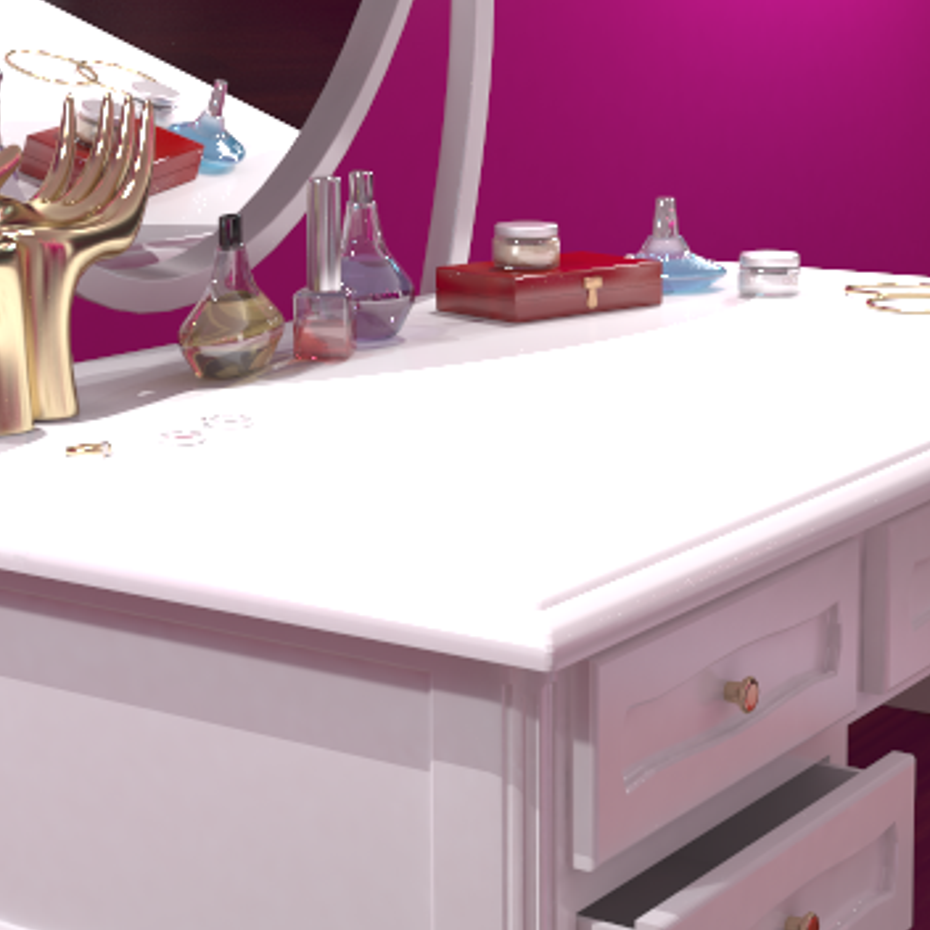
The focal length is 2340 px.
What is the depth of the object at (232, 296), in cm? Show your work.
Edges: (240, 217), (189, 365)
Physical span ≈ 8.0 cm
Apparent span = sqrt((240 - 189)^2 + (365 - 217)^2) = 157 px
Depth = focal length * physical span / apparent span = 2340 * 8.0 / 157 = 119.2 cm
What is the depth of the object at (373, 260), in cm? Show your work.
Edges: (350, 174), (391, 339)
Physical span ≈ 9.5 cm
Apparent span = sqrt((391 - 350)^2 + (339 - 174)^2) = 170 px
Depth = focal length * physical span / apparent span = 2340 * 9.5 / 170 = 130.8 cm
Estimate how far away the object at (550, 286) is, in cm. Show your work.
Edges: (435, 298), (662, 276)
Physical span ≈ 14.0 cm
Apparent span = sqrt((662 - 435)^2 + (298 - 276)^2) = 228 px
Depth = focal length * physical span / apparent span = 2340 * 14.0 / 228 = 143.7 cm
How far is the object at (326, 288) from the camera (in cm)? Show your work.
Edges: (324, 176), (323, 360)
Physical span ≈ 9.8 cm
Apparent span = sqrt((324 - 323)^2 + (360 - 176)^2) = 184 px
Depth = focal length * physical span / apparent span = 2340 * 9.8 / 184 = 124.6 cm
